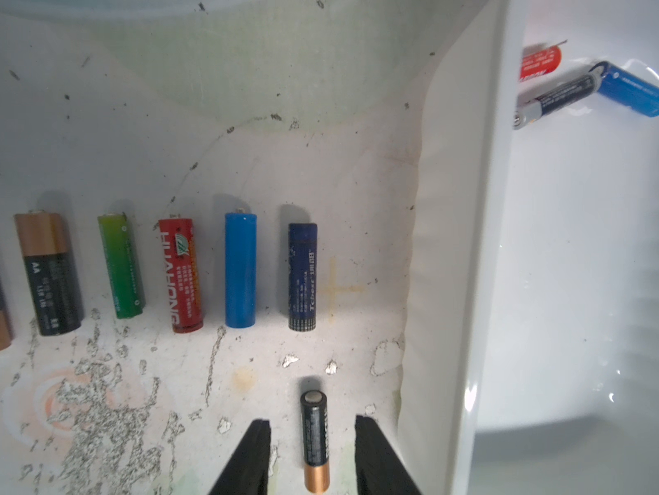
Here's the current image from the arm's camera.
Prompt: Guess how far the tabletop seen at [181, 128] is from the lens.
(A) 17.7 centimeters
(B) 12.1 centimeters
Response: (B)

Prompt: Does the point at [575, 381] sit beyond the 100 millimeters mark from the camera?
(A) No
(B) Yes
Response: (B)

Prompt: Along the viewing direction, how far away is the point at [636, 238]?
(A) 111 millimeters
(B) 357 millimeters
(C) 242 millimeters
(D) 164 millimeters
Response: (D)

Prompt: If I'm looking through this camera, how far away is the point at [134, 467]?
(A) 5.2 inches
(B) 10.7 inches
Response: (A)

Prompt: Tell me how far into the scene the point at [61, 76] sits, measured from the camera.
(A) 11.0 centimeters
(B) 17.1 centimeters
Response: (A)

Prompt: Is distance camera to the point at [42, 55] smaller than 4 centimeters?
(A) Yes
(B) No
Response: (B)

